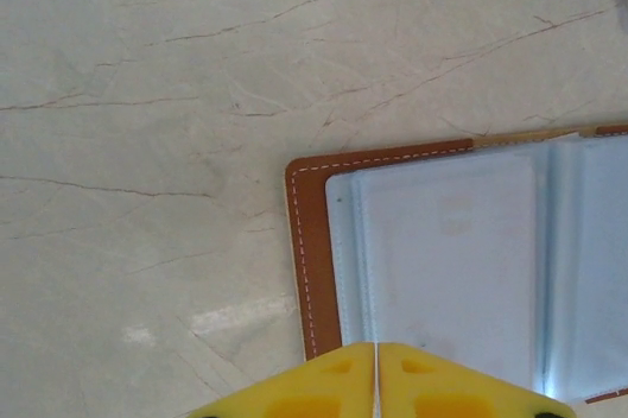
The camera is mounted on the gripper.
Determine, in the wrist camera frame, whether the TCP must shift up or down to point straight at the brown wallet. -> up
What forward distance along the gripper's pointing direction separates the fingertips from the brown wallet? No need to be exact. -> 2 in
